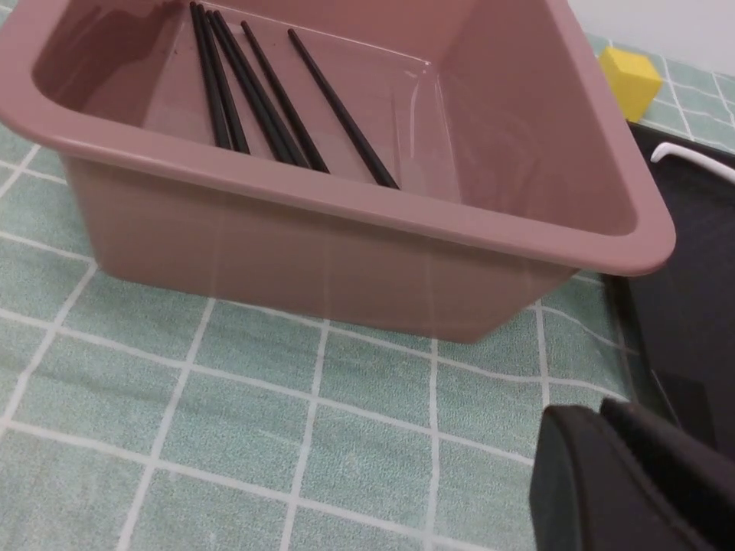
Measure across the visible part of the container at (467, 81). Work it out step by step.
Real span ≈ 20.0 cm
Opposite edges: (66, 171), (647, 171)
Span in pixels = 647 − 66 = 581 px
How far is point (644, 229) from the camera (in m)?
0.228
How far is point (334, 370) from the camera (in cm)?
26.3
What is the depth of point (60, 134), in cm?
18.2
